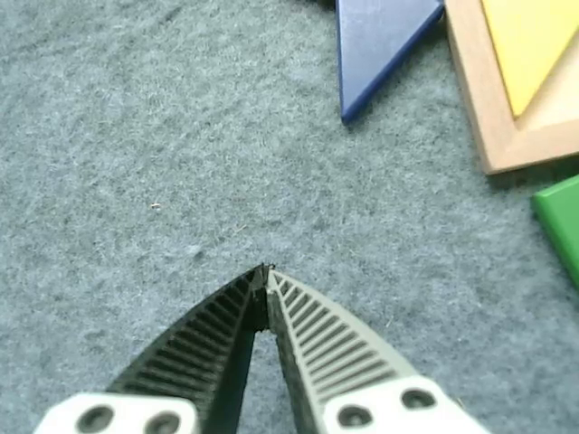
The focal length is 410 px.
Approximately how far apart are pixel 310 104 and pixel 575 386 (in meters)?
0.119

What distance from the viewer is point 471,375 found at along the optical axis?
4.91 inches

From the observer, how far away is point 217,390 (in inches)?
3.17

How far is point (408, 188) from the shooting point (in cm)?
13.4

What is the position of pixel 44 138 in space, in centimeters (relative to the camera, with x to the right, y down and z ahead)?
(-10.3, -3.3, 17.3)

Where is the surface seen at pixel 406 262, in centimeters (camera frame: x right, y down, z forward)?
(3.8, 1.5, 13.2)

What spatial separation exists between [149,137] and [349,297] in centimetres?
9.7

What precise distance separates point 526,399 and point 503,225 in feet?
0.169

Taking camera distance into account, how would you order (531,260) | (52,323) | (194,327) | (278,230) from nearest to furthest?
(194,327) < (531,260) < (278,230) < (52,323)

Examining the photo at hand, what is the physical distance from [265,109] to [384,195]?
0.053 meters

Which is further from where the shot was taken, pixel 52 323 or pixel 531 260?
pixel 52 323

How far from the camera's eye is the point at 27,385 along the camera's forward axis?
0.543 feet

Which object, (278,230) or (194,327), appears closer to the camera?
(194,327)

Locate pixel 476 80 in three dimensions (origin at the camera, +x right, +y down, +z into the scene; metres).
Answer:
(0.056, -0.041, 0.123)

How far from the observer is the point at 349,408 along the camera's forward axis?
0.072 metres

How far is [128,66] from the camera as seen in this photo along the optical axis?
0.165 meters

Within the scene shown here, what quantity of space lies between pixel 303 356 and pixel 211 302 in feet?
0.106

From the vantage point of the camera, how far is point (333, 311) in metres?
0.101

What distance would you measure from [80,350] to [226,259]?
70 mm

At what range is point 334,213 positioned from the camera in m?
0.139

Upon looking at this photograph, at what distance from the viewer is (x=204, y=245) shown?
0.151 metres

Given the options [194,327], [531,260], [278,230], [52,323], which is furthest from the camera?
[52,323]
